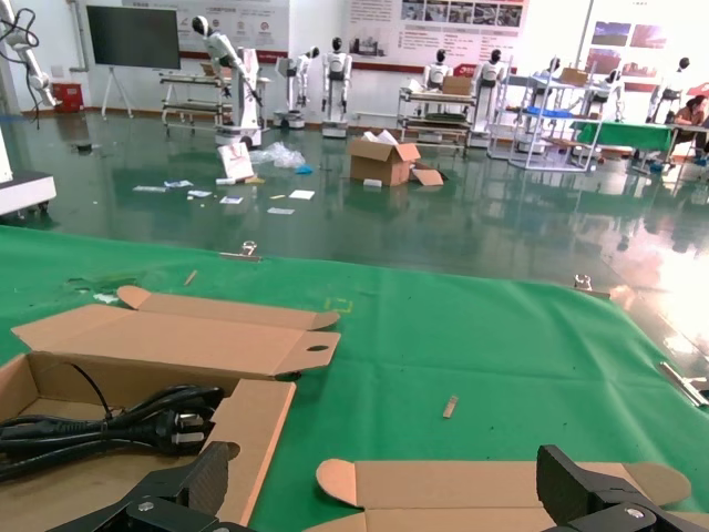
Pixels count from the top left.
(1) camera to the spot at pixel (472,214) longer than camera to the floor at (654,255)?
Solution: Yep.
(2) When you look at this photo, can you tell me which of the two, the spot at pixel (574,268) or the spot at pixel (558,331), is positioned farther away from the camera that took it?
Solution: The spot at pixel (574,268).
